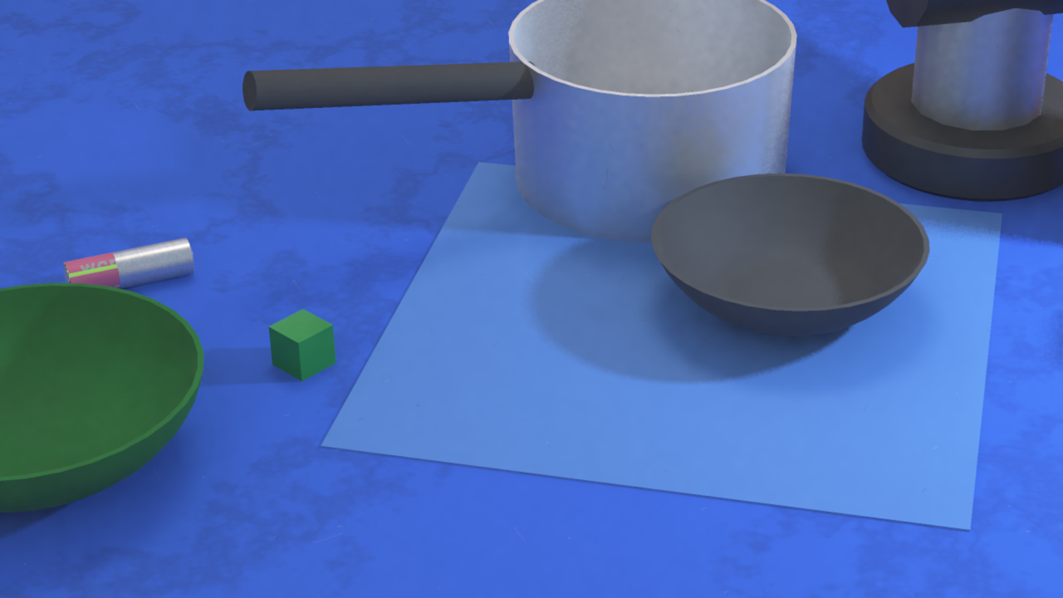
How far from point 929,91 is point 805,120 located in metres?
0.107

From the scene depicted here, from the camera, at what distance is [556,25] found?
1.306m

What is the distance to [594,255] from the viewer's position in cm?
121.3

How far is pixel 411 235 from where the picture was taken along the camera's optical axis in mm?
1238

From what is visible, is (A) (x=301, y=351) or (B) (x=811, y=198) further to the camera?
(B) (x=811, y=198)

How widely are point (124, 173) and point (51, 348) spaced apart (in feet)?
0.764

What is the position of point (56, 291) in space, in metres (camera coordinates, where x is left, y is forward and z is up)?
(0.249, 1.101, 0.004)

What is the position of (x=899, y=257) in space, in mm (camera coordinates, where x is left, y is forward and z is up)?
(-203, 1159, 23)

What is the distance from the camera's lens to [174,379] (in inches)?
41.94

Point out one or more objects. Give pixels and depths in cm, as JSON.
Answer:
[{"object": "cube", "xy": [302, 345], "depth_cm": 109.7}, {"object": "bowl", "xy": [790, 252], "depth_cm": 120.0}]

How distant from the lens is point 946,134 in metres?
1.261

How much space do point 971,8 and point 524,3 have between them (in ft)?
1.332

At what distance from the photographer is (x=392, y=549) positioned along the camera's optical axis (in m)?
0.985

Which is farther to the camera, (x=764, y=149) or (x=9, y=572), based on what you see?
(x=764, y=149)

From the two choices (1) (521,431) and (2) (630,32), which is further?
(2) (630,32)

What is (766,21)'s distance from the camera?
1282 mm

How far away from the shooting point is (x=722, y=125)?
46.92 inches

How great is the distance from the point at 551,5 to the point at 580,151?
5.25 inches
